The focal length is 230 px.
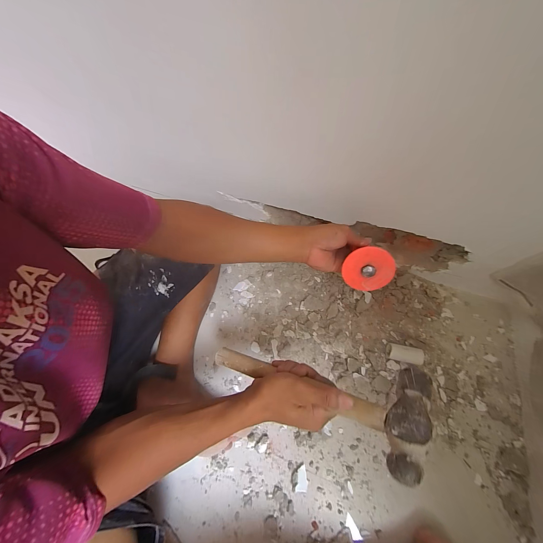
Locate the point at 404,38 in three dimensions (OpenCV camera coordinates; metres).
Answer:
(0.148, -0.259, 0.259)

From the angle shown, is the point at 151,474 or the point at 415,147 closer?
the point at 151,474

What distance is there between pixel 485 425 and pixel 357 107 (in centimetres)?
60.7

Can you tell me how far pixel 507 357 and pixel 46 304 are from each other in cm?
78.1

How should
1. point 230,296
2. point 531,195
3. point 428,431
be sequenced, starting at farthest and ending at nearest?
1. point 230,296
2. point 531,195
3. point 428,431

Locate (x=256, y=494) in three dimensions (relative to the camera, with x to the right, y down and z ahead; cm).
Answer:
(-2.6, 39.0, 40.7)

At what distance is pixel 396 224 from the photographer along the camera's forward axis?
463 mm

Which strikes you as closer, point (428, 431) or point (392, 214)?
point (428, 431)

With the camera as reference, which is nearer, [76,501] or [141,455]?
[76,501]

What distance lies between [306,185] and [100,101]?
2198 mm

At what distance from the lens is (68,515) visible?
226 mm

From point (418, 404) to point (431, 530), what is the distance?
0.305 meters

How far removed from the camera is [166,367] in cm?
45.6

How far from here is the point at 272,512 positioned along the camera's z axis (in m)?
0.395

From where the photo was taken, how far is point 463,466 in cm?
41.4

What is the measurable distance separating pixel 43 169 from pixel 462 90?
481 mm

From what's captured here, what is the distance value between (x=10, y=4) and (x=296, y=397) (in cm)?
255.9

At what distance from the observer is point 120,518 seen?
0.305m

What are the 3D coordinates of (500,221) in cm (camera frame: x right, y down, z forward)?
(39.4, -8.7, 40.1)

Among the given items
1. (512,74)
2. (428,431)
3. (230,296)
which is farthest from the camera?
(230,296)

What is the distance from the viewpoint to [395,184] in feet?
1.414

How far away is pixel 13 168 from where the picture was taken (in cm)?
18.5

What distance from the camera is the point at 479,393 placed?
460mm
